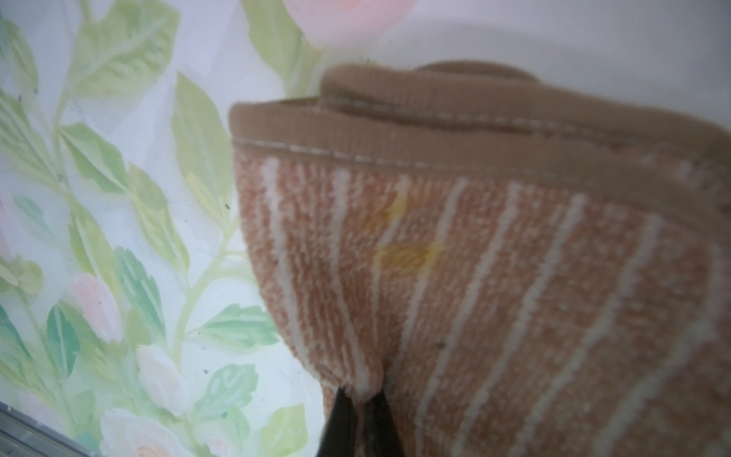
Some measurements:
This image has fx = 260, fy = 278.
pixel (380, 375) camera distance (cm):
8
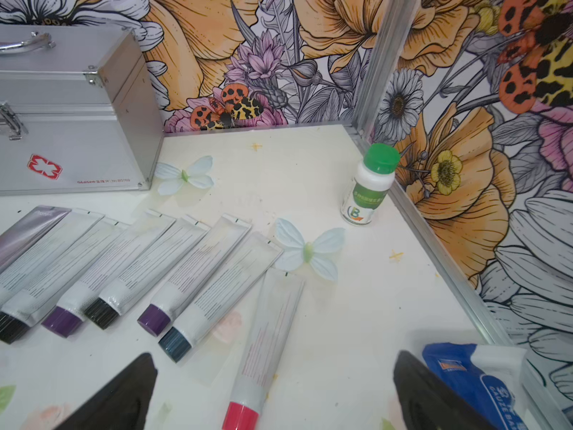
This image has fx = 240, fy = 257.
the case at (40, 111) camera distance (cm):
28
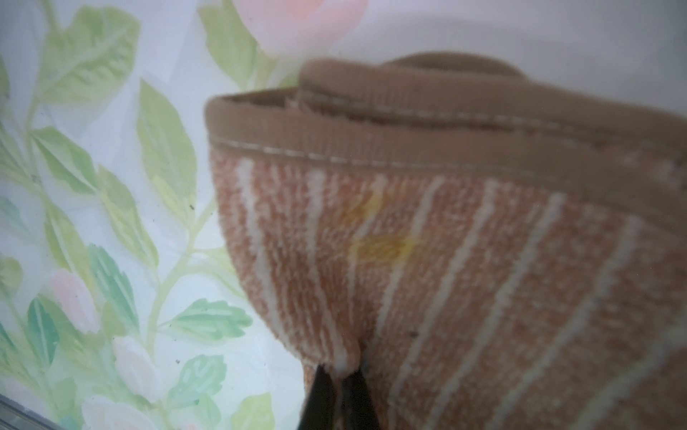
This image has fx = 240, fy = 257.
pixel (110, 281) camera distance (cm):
13
